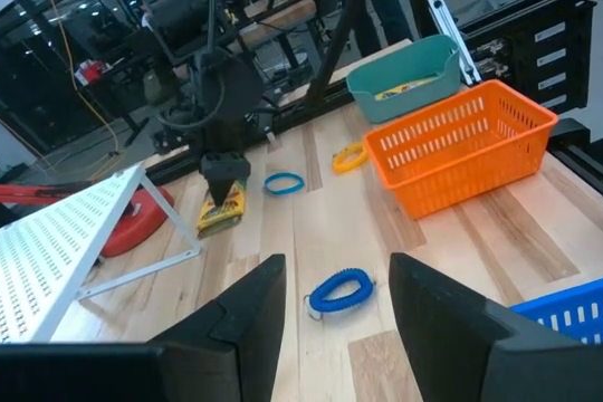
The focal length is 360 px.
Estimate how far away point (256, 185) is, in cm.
54.9
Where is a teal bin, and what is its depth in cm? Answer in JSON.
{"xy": [426, 60], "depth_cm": 55.3}
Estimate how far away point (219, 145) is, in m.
0.466
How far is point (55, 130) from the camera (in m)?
4.084
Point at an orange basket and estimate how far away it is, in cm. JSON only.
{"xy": [478, 130], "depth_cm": 40.5}
